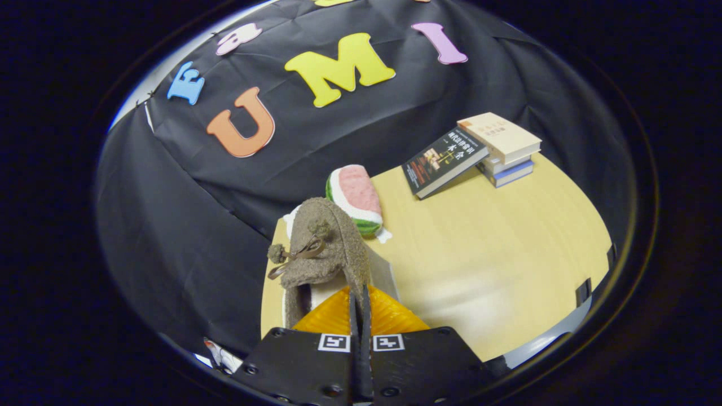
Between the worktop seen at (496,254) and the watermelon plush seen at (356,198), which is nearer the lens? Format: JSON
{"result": "worktop"}

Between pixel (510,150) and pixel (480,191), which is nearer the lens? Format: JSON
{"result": "pixel (510,150)"}

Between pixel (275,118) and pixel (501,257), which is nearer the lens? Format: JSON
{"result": "pixel (501,257)"}

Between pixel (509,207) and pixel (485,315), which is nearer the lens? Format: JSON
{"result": "pixel (485,315)"}

